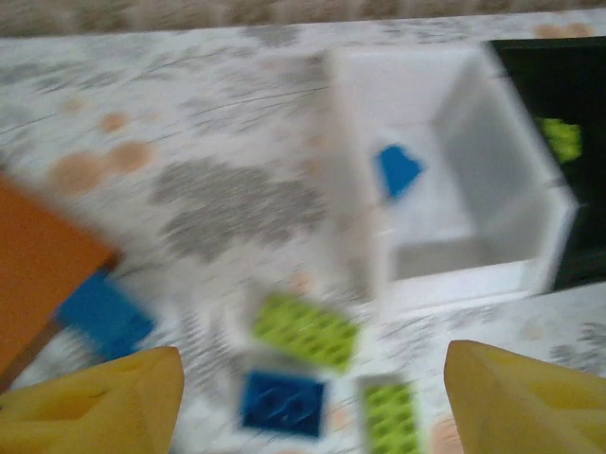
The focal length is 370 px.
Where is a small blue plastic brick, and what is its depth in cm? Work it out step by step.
Position in the image: (281, 402)
Endpoints: (242, 397), (323, 409)
Span in pixels = sqrt((323 - 242)^2 + (409 - 397)^2) = 82 px
Physical span: about 4.6 cm
Distance = focal length * physical span / span in pixels = 370 * 4.6 / 82 = 20.8 cm
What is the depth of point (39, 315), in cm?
21.6
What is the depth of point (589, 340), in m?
0.262
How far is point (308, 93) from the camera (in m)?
0.336
